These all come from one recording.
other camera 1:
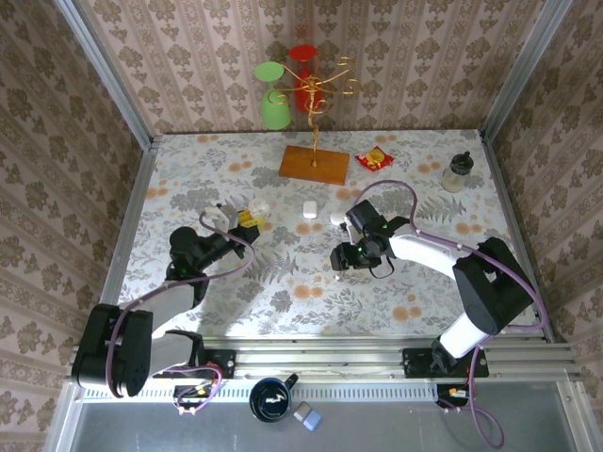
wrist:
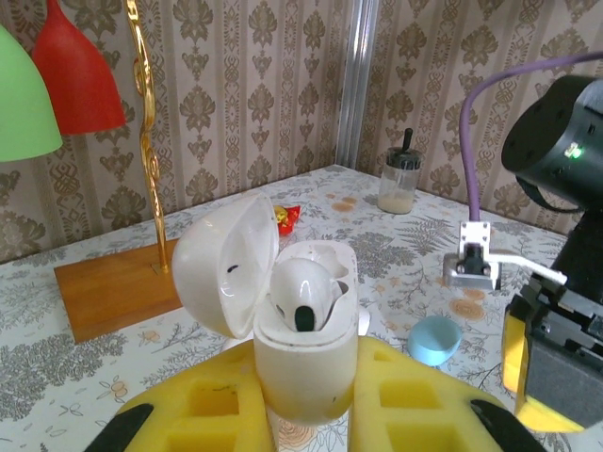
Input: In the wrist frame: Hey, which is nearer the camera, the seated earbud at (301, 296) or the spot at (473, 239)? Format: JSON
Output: {"value": "seated earbud at (301, 296)"}
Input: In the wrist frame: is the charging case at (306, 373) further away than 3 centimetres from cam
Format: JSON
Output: {"value": true}
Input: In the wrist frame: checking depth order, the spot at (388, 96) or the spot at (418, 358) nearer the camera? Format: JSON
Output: {"value": "spot at (418, 358)"}
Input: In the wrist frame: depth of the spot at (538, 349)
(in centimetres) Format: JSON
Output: {"value_cm": 23}
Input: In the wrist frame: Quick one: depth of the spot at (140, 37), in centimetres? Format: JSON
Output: {"value_cm": 31}
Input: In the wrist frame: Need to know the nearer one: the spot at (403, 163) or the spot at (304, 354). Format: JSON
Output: {"value": "spot at (304, 354)"}
